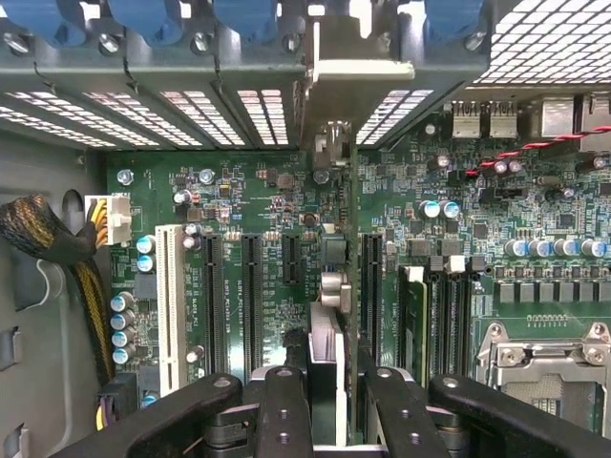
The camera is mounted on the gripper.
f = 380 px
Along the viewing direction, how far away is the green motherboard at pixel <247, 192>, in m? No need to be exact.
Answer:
0.19 m.
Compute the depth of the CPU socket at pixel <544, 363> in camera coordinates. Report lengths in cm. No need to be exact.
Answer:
20 cm.
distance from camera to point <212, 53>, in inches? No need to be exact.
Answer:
3 in.
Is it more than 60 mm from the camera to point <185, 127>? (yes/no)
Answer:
Yes.
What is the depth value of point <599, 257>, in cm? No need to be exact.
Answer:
20 cm.
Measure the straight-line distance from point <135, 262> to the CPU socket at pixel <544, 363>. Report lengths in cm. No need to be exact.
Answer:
22 cm.
